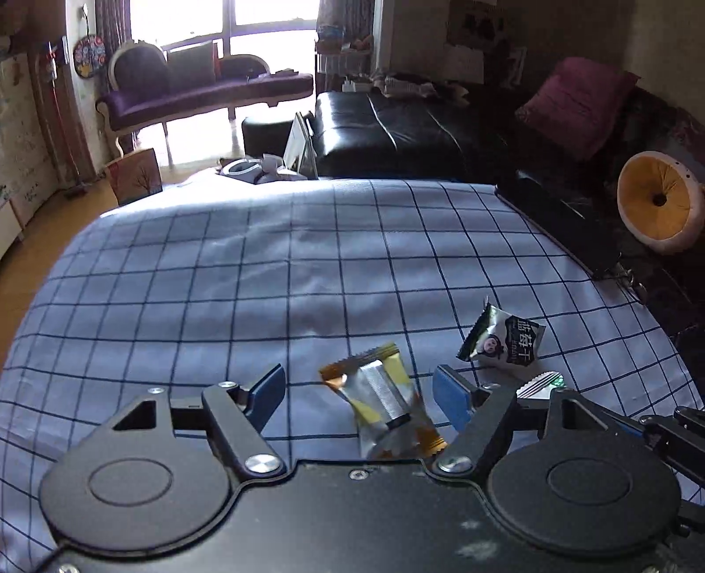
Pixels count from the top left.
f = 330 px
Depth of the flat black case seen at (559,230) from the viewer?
The camera is 314 mm from the flat black case seen at (559,230).
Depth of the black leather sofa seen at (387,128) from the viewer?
The camera is 1224 mm from the black leather sofa seen at (387,128).
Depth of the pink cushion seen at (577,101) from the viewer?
The camera is 1171 mm from the pink cushion seen at (577,101).
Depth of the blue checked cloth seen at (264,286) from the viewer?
The camera is 251 mm from the blue checked cloth seen at (264,286).
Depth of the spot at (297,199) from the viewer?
The camera is 319 mm from the spot at (297,199).
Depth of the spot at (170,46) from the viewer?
The camera is 1825 mm from the spot at (170,46).
